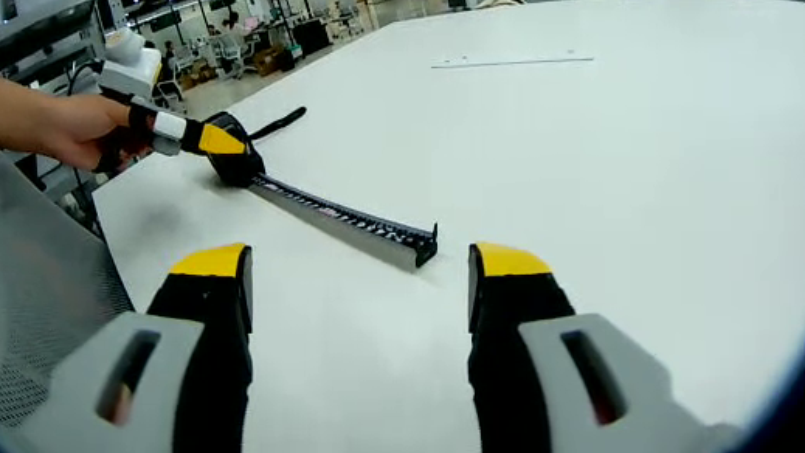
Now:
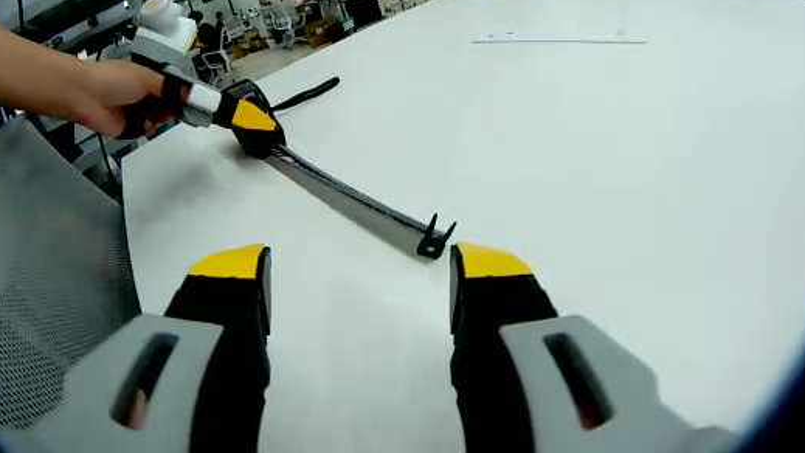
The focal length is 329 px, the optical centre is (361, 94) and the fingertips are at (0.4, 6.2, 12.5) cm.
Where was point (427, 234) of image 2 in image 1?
[431, 241]
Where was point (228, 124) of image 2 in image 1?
[198, 150]
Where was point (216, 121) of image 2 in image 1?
[185, 148]
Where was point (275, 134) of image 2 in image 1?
[256, 163]
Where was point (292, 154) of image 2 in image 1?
[274, 181]
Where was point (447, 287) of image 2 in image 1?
[465, 287]
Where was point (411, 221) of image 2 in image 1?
[415, 230]
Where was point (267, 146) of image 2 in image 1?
[248, 176]
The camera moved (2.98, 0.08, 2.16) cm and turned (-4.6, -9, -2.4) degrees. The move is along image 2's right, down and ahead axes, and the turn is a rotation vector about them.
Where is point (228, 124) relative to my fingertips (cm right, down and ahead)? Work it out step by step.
Same point in image 1: (198, 150)
Lens distortion: too large to triangulate
Estimated depth ~ 33.4 cm
Right of the camera ~ -14.3 cm
Down from the camera ~ 3.2 cm
From the fingertips = (right, down, depth) - fingertips = (-14.3, 3.2, 33.4) - (0.4, 6.2, 12.5) = (-14.7, -3.0, 20.9) cm
Between the fingers? no
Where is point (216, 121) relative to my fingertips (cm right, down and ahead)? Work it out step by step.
Same point in image 1: (185, 148)
Lens distortion: too large to triangulate
Estimated depth ~ 33.1 cm
Right of the camera ~ -15.7 cm
Down from the camera ~ 2.9 cm
From the fingertips = (right, down, depth) - fingertips = (-15.7, 2.9, 33.1) - (0.4, 6.2, 12.5) = (-16.1, -3.3, 20.6) cm
Between the fingers? no
